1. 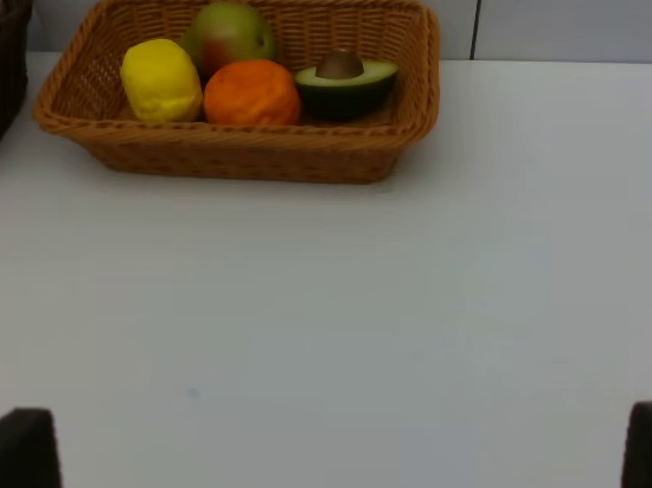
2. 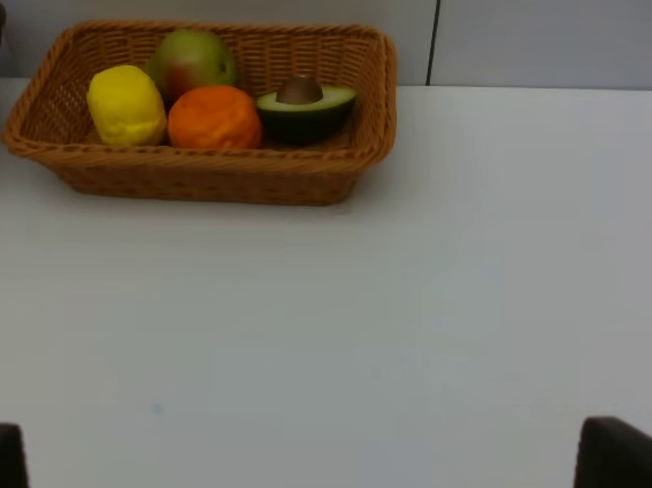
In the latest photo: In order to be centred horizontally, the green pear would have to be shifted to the right.
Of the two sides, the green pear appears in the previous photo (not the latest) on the left.
